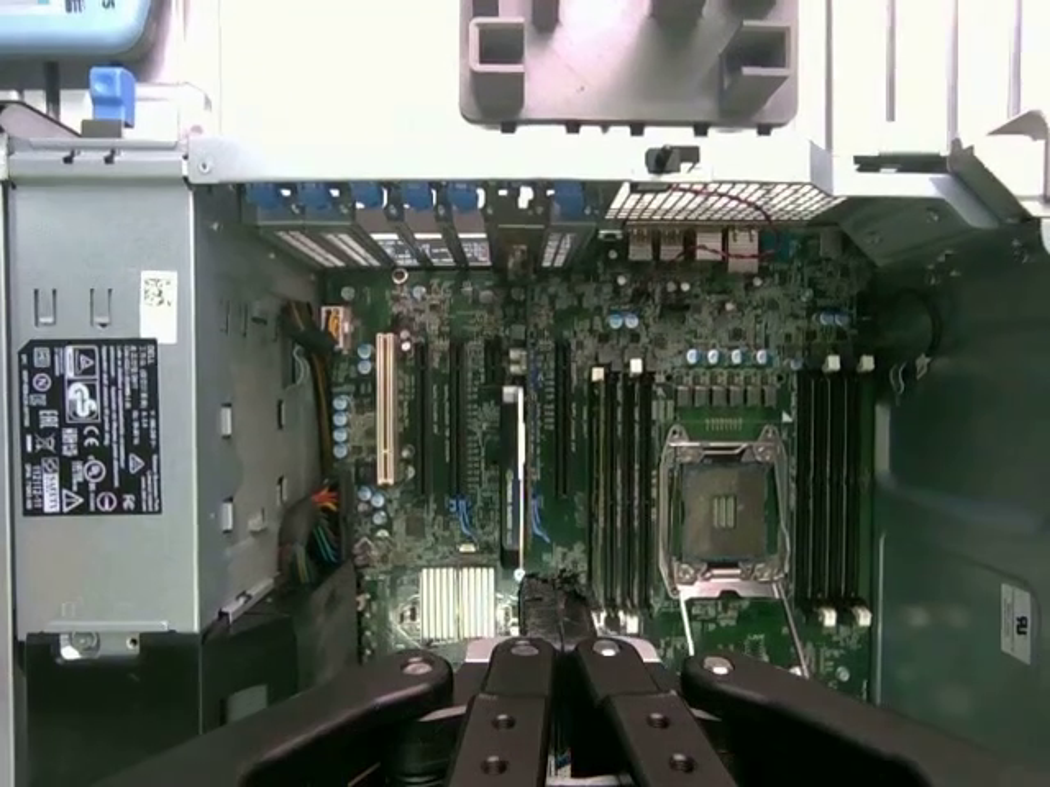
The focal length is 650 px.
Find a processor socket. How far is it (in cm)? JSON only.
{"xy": [724, 491], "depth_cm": 38.2}
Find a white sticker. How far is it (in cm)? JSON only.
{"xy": [158, 294], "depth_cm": 23.4}
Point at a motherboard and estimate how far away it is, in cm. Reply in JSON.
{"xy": [635, 422], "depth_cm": 38.0}
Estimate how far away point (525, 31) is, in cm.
39.2
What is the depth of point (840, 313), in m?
0.379
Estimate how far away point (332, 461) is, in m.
0.377
